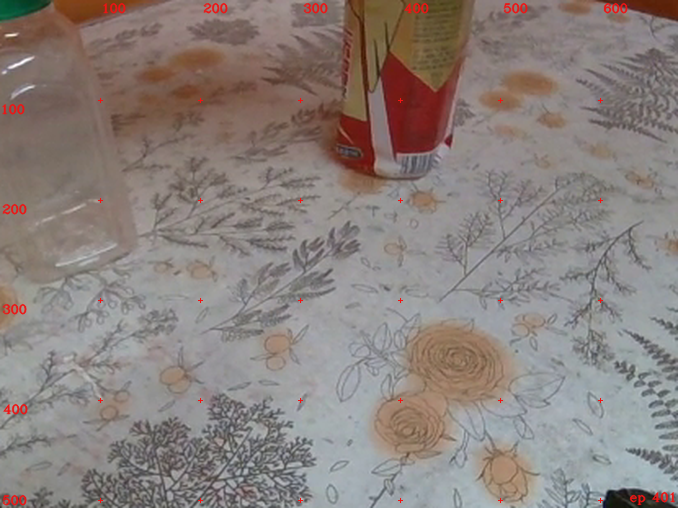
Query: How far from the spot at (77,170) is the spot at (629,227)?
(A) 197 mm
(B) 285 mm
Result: (B) 285 mm
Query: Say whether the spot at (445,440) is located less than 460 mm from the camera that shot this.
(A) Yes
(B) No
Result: (A) Yes
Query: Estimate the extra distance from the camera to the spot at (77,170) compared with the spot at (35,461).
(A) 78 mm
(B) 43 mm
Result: (B) 43 mm
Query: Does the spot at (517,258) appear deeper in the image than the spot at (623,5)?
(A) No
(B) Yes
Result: (A) No
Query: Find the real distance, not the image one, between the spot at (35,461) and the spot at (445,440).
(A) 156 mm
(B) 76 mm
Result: (A) 156 mm
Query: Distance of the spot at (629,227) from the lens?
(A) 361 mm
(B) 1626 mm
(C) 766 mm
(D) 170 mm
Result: (A) 361 mm
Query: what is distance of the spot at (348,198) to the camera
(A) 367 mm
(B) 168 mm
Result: (A) 367 mm
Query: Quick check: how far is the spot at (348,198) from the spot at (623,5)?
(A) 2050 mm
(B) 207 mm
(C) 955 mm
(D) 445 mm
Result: (D) 445 mm
